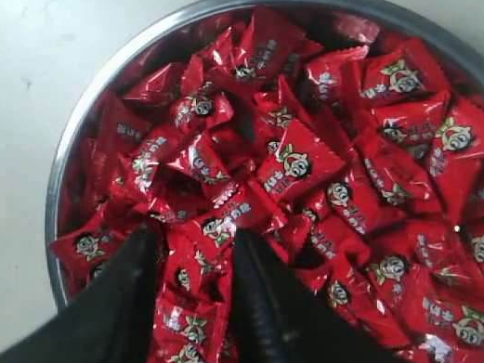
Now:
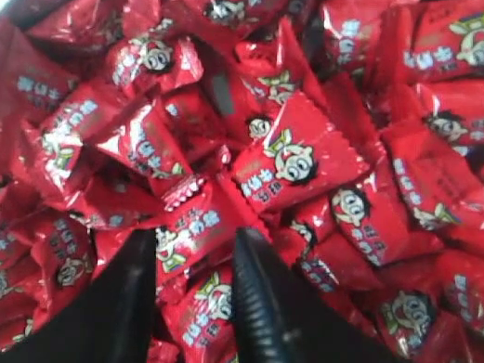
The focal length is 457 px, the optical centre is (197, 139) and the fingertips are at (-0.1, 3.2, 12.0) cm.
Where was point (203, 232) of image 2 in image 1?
[240, 216]
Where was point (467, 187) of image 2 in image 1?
[412, 172]
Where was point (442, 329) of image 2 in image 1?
[415, 276]
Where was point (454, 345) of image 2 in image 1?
[424, 287]
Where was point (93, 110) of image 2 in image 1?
[164, 142]
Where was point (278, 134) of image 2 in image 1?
[284, 146]
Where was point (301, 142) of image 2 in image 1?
[299, 151]
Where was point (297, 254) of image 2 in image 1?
[307, 231]
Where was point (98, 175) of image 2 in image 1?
[168, 185]
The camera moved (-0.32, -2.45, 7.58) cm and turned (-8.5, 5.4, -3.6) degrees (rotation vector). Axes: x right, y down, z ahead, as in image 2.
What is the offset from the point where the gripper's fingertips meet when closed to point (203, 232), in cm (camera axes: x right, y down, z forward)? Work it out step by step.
Same point in image 1: (240, 216)
Lens distortion: small
With the camera's turn undone = (240, 216) rotated by (8.5, -5.4, 3.6) degrees = (194, 148)
Parallax in y = 148 - 232 = -84 px
Pixels from centre = 148 - 139 = 9 px
Depth = (focal length * move down - pixels from centre * move ahead) / parallax = (457 * (-2.45) - 9 * 7.58) / (-84) = (-1119.65 - 68.22) / (-84) = -1187.87 / (-84) = 14.1 cm
Right of the camera = (x - centre x) * depth / focal length = (203 - 197) * 14.1 / 457 = 0.2 cm
Down from the camera = (y - centre y) * depth / focal length = (232 - 139) * 14.1 / 457 = 2.9 cm
Offset = (right, down, depth) - fingertips = (0.2, 2.9, 14.1) - (-0.1, 3.2, 12.0) = (0.3, -0.3, 2.1) cm
If I closed now, would that point be between the fingertips? no
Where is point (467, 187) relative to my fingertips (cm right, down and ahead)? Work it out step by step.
Same point in image 1: (412, 172)
Lens distortion: small
With the camera's turn undone = (412, 172) rotated by (8.5, -5.4, 3.6) degrees = (361, 116)
Parallax in x = 361 - 467 = -106 px
Pixels from centre = 361 - 197 = 164 px
Depth = (focal length * move right - pixels from centre * move ahead) / parallax = (457 * (-0.32) - 164 * 7.58) / (-106) = (-146.24 - 1243.12) / (-106) = -1389.36 / (-106) = 13.1 cm
Right of the camera = (x - centre x) * depth / focal length = (467 - 197) * 13.1 / 457 = 7.7 cm
Down from the camera = (y - centre y) * depth / focal length = (187 - 139) * 13.1 / 457 = 1.4 cm
Offset = (right, down, depth) - fingertips = (7.7, 1.4, 13.1) - (-0.1, 3.2, 12.0) = (7.8, -1.8, 1.1) cm
If I closed now, would that point be between the fingertips? no
